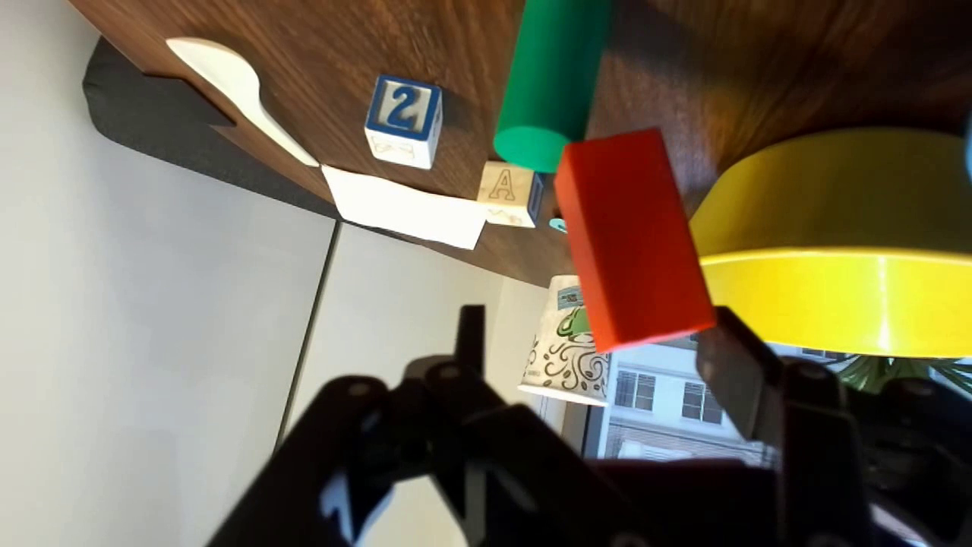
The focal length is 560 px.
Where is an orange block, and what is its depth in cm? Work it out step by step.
Pixel: (632, 248)
Opposite edges: (605, 138), (657, 341)
Size in pixels = sqrt((657 - 605)**2 + (341 - 138)**2) = 210 px
Actual size ~ 6.0 cm
Depth = focal length * actual size / size in pixels = 560 * 6.0 / 210 = 16.0 cm
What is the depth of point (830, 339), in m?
0.322
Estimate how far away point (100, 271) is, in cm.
138.3
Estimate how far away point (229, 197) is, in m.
1.557
